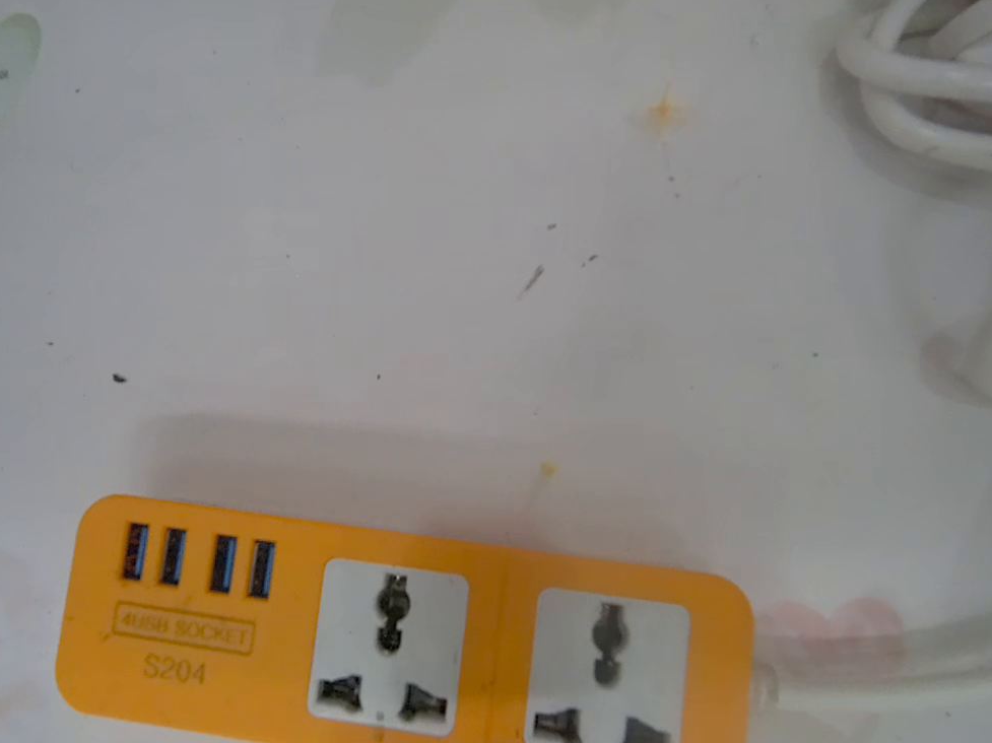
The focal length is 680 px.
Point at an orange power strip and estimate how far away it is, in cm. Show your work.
Pixel: (357, 644)
Edge pixels: (67, 598), (748, 700)
Span in pixels = √((748 - 67)² + (700 - 598)²) = 689 px
Physical span ≈ 15.8 cm
Distance = focal length · physical span / span in pixels = 680 · 15.8 / 689 = 15.6 cm
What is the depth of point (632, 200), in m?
0.195
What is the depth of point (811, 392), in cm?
18.6
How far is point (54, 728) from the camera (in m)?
0.191
